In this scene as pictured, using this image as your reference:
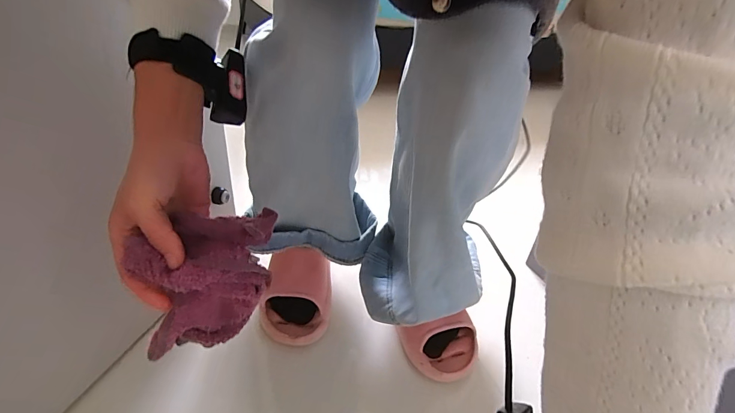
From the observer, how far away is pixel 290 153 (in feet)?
1.304

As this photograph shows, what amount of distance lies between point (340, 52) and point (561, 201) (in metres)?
0.247

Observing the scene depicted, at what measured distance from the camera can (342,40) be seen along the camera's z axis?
0.330m

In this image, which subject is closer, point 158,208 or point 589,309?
point 589,309

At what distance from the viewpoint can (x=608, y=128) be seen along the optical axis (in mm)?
144

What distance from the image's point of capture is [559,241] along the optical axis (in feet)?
0.557

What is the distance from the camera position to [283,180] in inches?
17.34

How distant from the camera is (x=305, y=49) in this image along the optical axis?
328 millimetres

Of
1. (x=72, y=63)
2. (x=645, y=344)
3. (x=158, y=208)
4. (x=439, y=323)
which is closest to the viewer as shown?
(x=645, y=344)

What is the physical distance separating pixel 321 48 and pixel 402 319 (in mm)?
327

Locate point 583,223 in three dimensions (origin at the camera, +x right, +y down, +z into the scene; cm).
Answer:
(9.4, 0.7, 15.7)

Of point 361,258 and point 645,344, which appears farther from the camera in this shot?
point 361,258

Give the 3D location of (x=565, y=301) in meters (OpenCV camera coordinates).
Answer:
(0.102, 0.049, 0.187)

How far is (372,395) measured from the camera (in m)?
0.468

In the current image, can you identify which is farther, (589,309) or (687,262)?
(589,309)

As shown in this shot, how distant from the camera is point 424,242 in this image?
1.223 feet

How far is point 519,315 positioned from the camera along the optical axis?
1.988 ft

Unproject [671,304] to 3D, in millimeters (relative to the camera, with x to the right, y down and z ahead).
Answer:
(122, 39, 145)

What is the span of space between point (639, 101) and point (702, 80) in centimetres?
1.8

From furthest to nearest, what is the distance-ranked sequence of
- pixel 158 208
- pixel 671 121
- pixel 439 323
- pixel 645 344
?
pixel 439 323 > pixel 158 208 > pixel 645 344 > pixel 671 121

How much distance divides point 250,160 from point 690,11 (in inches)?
16.23

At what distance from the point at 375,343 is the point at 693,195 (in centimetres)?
45.2

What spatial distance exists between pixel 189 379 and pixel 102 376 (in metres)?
0.102
